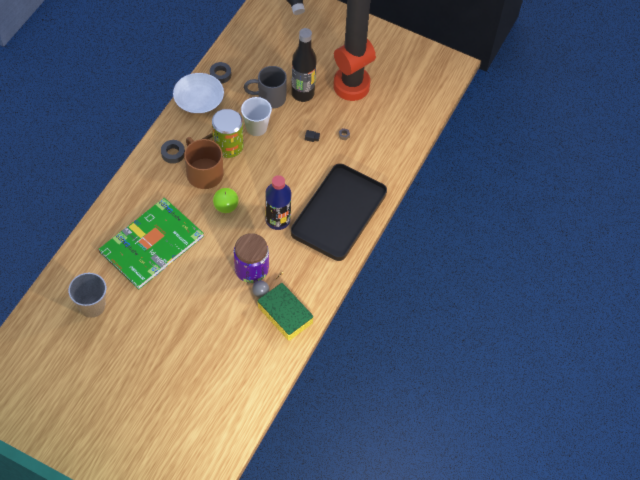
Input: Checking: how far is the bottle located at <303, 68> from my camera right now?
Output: approximately 9.3 ft
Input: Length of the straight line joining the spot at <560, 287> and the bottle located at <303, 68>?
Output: approximately 4.0 ft
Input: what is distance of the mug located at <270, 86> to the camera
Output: approximately 9.7 ft
